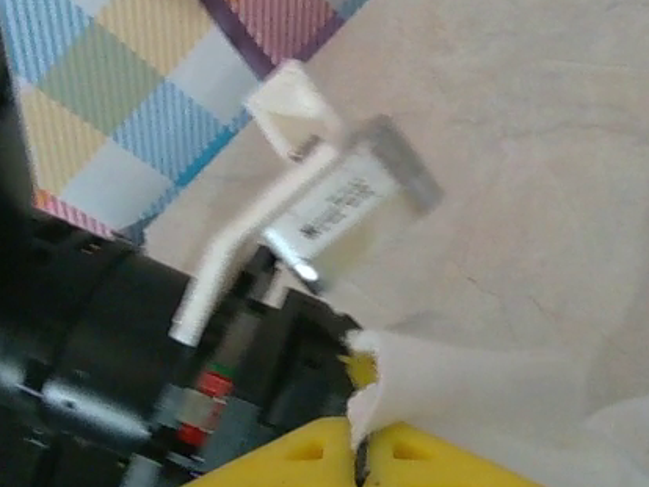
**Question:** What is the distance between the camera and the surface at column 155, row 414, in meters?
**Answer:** around 0.165m

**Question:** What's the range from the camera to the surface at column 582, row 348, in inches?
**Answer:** around 11.6in

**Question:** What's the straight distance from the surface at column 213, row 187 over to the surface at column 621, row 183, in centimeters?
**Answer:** around 39.3cm

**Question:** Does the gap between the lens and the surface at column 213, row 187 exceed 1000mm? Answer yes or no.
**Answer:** no

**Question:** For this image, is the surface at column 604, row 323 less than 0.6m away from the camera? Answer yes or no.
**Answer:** yes

